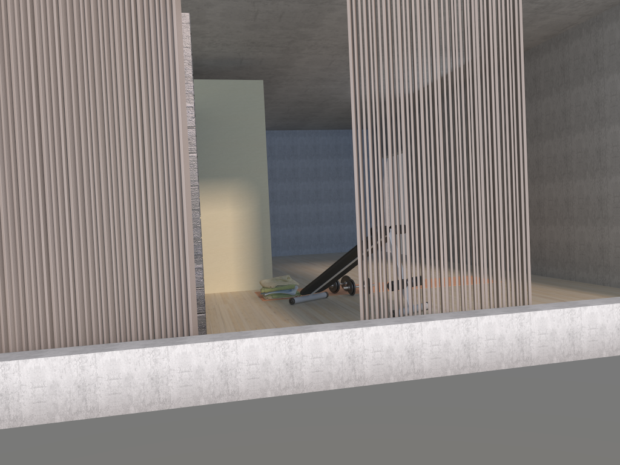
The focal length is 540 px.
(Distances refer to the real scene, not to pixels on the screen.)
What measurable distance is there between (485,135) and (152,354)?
224 centimetres

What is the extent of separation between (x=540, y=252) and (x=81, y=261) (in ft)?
18.0

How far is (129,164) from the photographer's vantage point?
2.76 meters

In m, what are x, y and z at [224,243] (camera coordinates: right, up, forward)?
(-1.01, -0.13, 6.38)

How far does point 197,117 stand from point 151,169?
3656 mm

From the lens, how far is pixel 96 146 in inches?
108

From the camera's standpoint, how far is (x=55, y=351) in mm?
2615

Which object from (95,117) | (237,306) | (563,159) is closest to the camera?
(95,117)

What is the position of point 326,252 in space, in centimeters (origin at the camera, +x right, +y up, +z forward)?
(36, -46, 1209)

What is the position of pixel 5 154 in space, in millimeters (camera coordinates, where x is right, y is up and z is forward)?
(-1497, 382, 2636)

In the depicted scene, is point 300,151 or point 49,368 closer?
point 49,368

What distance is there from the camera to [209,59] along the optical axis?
634 centimetres

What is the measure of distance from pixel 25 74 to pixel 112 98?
416 millimetres

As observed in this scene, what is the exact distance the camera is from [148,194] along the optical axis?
2.79m

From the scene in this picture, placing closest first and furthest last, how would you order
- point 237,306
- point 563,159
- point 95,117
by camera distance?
point 95,117 < point 237,306 < point 563,159

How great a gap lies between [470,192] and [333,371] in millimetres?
1330

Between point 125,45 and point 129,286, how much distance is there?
1.24 meters

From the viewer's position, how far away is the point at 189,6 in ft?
15.7

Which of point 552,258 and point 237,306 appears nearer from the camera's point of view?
point 237,306

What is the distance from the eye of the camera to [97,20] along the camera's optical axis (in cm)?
273

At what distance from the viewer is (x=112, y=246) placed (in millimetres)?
2753

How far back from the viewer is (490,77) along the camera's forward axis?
10.6 ft

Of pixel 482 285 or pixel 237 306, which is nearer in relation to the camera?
pixel 482 285
